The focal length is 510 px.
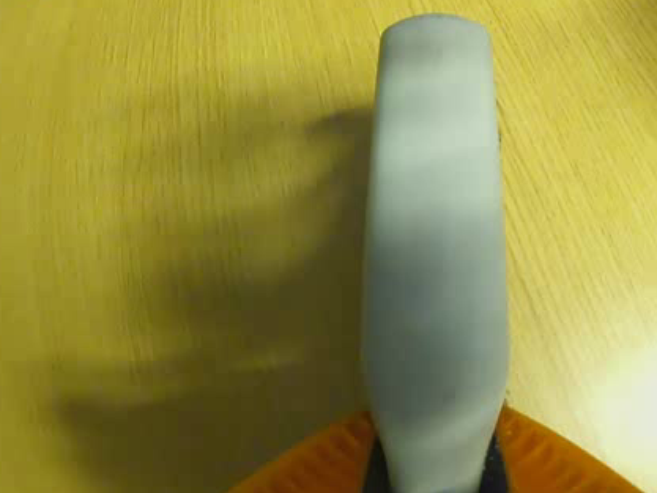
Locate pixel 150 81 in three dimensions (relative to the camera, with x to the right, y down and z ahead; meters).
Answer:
(-0.092, -0.088, 0.227)

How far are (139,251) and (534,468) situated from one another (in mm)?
172

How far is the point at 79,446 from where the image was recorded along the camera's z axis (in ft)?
0.622

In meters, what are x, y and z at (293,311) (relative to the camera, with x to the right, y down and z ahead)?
(-0.013, 0.027, 0.183)

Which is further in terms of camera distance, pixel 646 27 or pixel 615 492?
pixel 646 27

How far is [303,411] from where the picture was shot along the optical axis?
173 millimetres

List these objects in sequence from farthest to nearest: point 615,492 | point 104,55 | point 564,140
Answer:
point 104,55
point 564,140
point 615,492

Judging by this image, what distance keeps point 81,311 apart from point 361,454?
0.147 m

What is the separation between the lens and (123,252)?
206mm

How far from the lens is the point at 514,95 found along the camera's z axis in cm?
18.3

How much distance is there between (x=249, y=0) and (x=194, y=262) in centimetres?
15.0

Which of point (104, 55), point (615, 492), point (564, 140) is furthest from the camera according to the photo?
point (104, 55)

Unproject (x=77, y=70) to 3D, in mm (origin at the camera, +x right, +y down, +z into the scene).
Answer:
(-146, -104, 243)

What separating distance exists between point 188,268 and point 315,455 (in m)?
0.106

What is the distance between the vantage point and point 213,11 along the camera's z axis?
9.08 inches

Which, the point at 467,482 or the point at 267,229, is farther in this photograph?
the point at 267,229

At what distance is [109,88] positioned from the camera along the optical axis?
0.233 m

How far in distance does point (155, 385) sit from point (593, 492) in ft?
0.524

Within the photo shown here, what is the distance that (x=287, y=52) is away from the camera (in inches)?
8.38

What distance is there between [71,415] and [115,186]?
0.118 metres

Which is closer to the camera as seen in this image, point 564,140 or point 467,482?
point 467,482

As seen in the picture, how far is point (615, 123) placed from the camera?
0.560ft

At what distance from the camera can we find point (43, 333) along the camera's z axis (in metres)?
0.207
